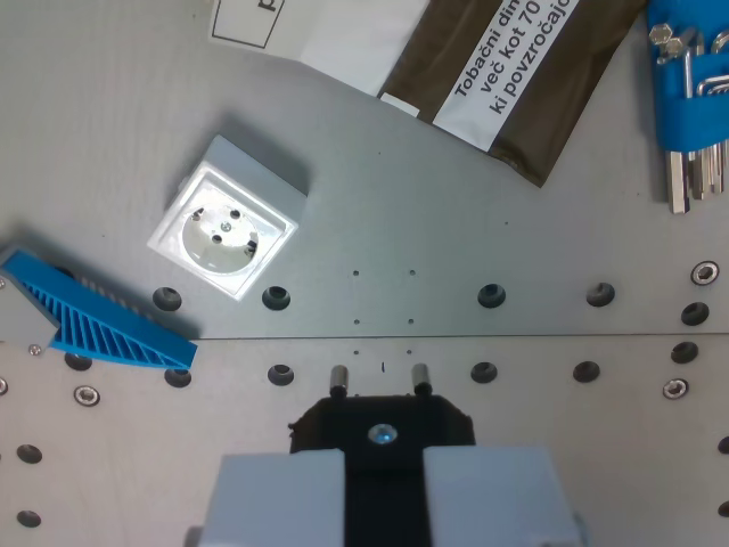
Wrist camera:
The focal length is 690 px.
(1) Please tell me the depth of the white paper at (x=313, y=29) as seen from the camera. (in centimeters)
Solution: It's 35.5 cm away.
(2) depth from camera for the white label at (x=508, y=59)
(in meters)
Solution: About 0.368 m.
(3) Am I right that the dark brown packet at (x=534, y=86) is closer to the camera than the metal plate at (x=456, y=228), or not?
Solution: yes
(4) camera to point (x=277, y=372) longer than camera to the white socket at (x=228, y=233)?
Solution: yes
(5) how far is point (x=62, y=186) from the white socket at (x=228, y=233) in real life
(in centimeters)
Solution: Roughly 10.3 cm.
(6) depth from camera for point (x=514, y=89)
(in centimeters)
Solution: 37.0 cm, roughly.
